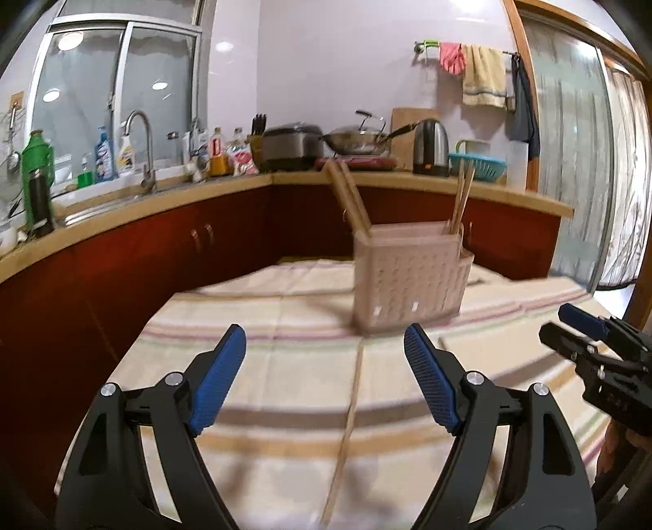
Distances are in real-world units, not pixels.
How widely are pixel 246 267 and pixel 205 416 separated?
0.894m

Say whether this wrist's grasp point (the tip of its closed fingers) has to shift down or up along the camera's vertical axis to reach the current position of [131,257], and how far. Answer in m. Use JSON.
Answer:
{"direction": "up", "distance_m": 0.052}

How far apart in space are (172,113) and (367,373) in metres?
1.640

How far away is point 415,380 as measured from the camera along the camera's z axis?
0.267 meters

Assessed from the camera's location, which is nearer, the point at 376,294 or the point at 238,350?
the point at 238,350

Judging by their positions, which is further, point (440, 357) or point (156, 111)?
point (156, 111)

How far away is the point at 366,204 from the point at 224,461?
0.811m

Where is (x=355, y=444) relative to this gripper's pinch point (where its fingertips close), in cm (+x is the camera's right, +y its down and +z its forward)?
(2.8, 14.0, 6.5)

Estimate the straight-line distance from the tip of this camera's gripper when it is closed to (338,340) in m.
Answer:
0.226

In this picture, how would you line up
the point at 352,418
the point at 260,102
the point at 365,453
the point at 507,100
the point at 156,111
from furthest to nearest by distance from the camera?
the point at 260,102 > the point at 156,111 > the point at 507,100 > the point at 352,418 > the point at 365,453

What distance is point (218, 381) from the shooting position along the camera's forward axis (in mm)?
79

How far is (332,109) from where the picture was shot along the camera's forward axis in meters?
1.290

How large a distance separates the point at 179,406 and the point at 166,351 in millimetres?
322

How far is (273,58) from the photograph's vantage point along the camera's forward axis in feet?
4.258

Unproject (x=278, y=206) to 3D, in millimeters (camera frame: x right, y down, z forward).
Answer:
(-200, -238, 1017)

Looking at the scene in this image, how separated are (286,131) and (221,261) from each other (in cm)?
64.2

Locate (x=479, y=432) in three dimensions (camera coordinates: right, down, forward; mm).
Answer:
(42, 47, 48)

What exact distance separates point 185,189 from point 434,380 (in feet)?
2.494

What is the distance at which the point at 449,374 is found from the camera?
7.4 cm

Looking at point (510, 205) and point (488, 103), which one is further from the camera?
point (488, 103)

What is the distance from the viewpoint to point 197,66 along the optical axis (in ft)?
3.471

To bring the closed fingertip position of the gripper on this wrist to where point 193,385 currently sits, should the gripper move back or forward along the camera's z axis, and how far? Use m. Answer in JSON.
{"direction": "back", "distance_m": 0.062}

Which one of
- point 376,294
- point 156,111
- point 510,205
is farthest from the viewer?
point 156,111

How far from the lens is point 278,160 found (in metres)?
1.066

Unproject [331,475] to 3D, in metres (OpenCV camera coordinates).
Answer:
(0.005, 0.189, 0.164)

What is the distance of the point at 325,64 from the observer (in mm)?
1187

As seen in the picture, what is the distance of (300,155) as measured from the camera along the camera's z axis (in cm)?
105.2
